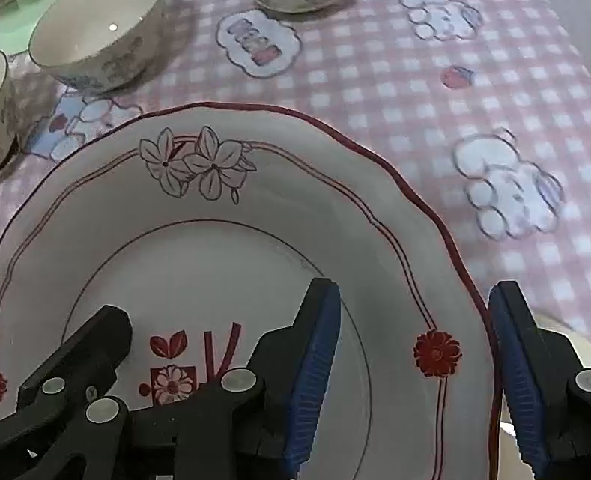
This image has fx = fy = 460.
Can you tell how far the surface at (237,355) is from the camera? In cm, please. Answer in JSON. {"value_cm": 14.1}
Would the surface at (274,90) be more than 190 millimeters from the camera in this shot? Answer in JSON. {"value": true}
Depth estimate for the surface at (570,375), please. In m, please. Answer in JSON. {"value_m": 0.074}
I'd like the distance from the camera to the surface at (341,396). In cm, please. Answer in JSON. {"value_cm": 12.8}
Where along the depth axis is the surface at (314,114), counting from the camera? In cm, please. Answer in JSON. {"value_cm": 31.4}
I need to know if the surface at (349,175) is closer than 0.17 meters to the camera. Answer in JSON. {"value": true}
